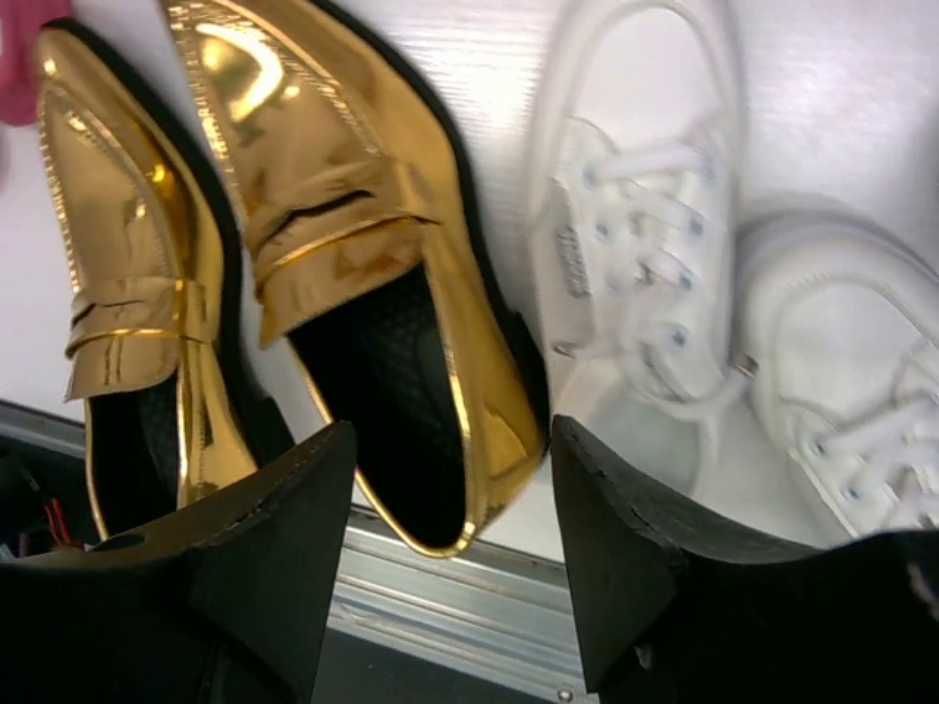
Prompt: To center the gripper on the gold loafer located at [341, 154], go left or right?
Response: Left

Prompt: To center the gripper on the white sneaker located at [637, 131], go left or right?
Response: Right

